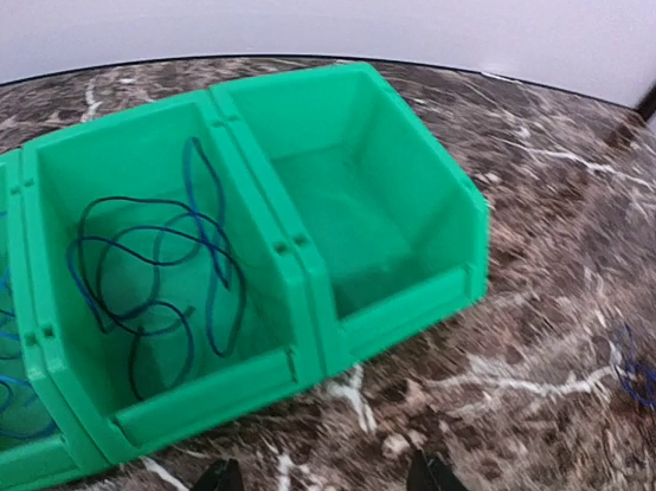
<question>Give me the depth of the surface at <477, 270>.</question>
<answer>I'd say 0.242 metres.</answer>
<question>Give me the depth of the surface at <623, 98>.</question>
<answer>I'd say 0.576 metres.</answer>
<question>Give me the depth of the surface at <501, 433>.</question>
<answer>I'd say 0.235 metres.</answer>
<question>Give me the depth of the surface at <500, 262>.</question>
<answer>I'd say 0.308 metres.</answer>
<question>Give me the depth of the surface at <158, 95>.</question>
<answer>I'd say 0.335 metres.</answer>
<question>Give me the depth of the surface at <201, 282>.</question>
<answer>I'd say 0.249 metres.</answer>
